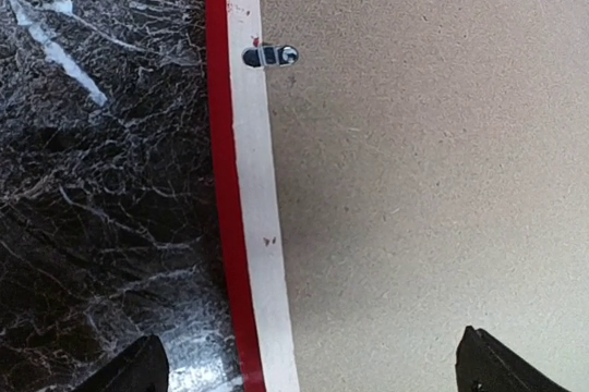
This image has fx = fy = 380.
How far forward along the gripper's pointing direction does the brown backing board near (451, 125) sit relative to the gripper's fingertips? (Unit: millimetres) Estimated 98 millimetres.
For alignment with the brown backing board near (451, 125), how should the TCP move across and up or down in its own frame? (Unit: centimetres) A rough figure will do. The sideways and vertical offset from the gripper's axis to the brown backing board near (451, 125) is 7 centimetres to the right and 3 centimetres up.
